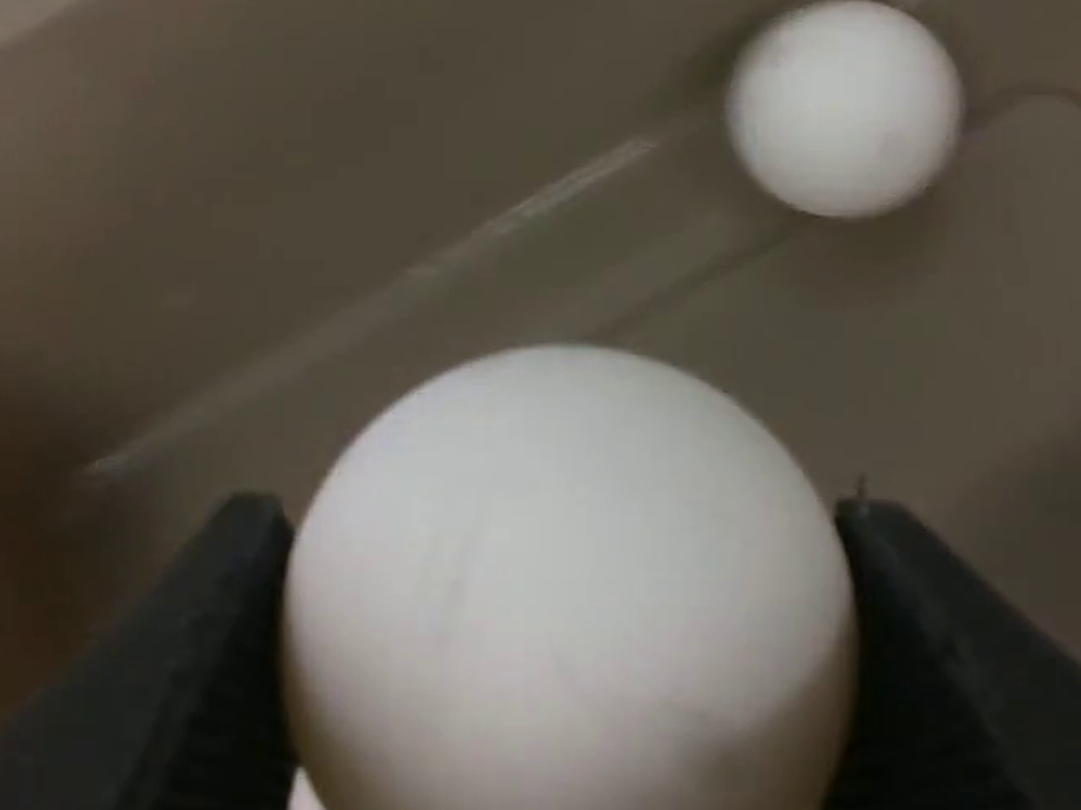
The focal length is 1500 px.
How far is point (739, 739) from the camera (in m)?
0.097
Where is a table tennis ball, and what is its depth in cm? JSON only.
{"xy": [845, 80], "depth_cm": 27.2}
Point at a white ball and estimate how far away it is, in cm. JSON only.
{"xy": [571, 637], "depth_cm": 9.5}
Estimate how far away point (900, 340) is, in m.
0.281
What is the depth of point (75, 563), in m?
0.275
